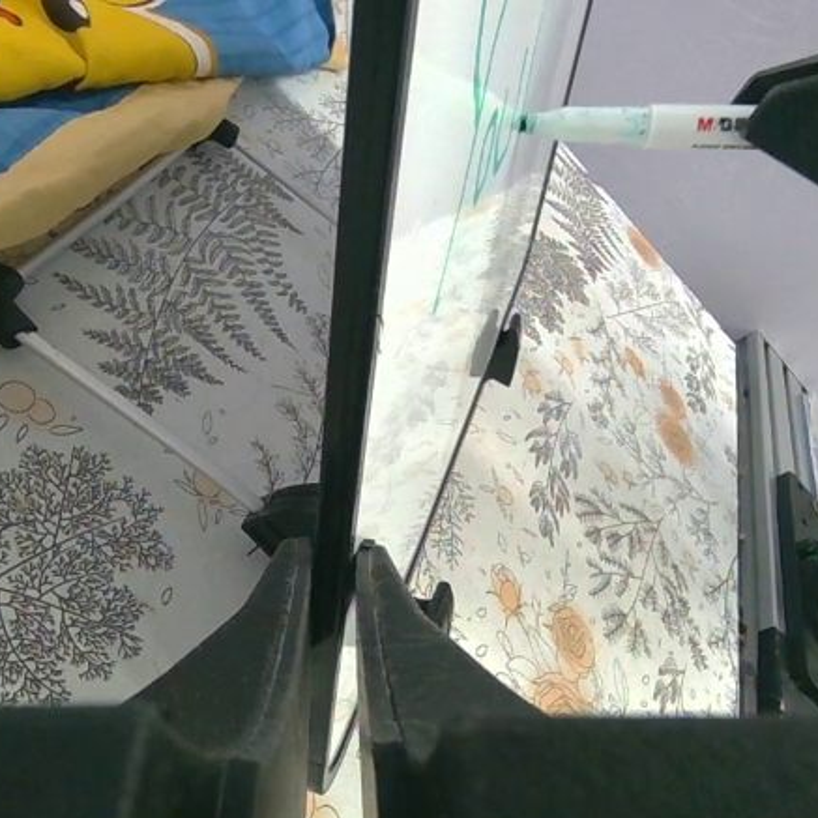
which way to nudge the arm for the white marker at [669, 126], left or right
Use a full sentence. With the gripper as reference, the white marker at [669, 126] sits to the right.
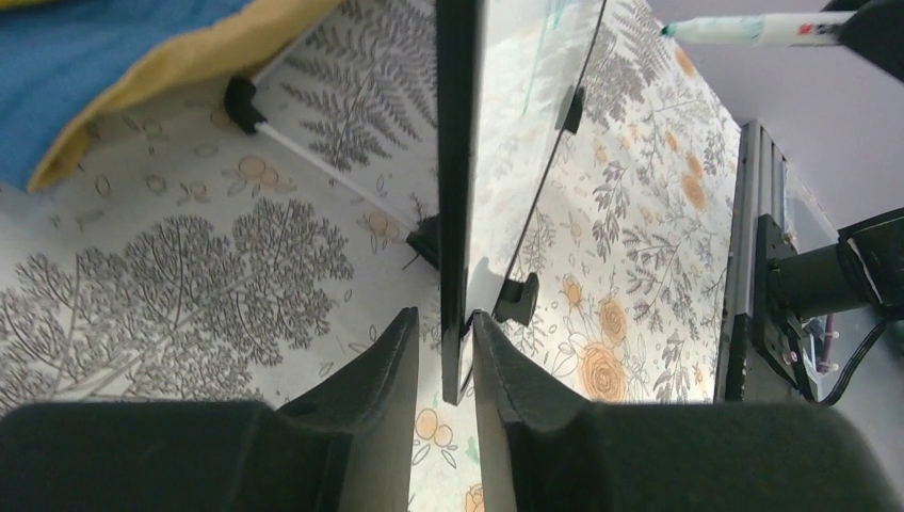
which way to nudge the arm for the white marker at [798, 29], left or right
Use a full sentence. With the gripper as reference, the white marker at [798, 29] sits to the right.
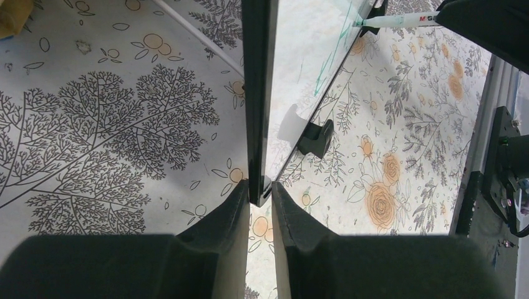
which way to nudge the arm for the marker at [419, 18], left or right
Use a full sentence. With the gripper as reference, the marker at [419, 18] sits to the right.
